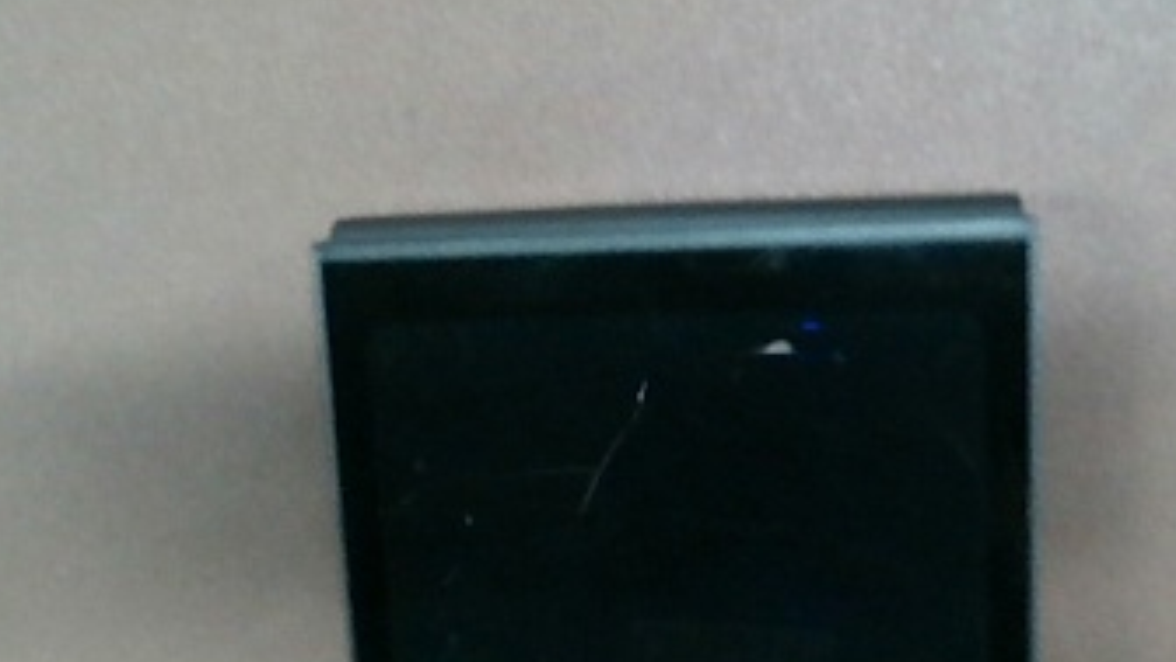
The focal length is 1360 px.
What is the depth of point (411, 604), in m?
0.144
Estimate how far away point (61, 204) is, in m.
0.155
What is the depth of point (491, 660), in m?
0.144
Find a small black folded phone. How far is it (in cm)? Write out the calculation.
Location: (677, 590)
Edge pixels: (350, 599), (1029, 594)
Span in the image = √((1029 - 350)² + (599 - 594)²) = 679 px
Actual span ≈ 7.1 cm
Distance from the camera = focal length · actual span / span in the image = 1360 · 7.1 / 679 = 14.2 cm
